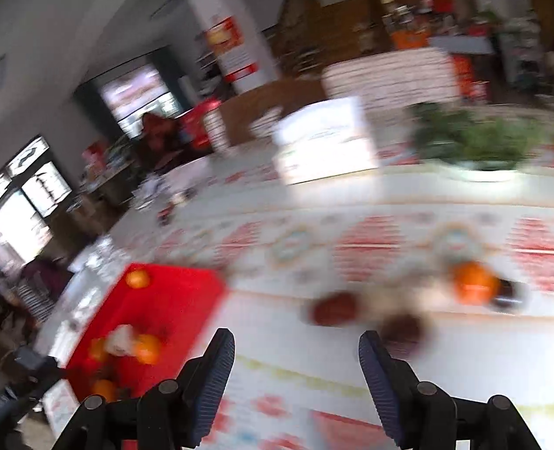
The spot at x=101, y=135 from the spot at x=157, y=302, distance in centimeters? A rough figure will do.
569 cm
Give the depth of the spot at x=474, y=213 relative to the camera. [centimeters] A rough figure will do.
23 cm
Less than 130 cm from the camera: is that where the spot at x=271, y=125 is?
yes
